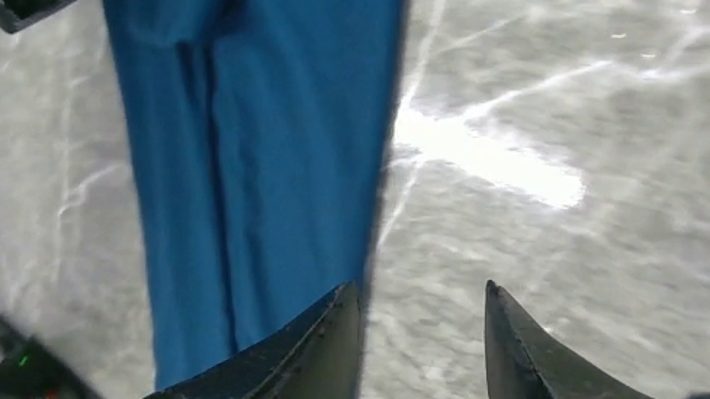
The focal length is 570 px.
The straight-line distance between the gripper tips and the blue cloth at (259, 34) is twenty-two centimetres.
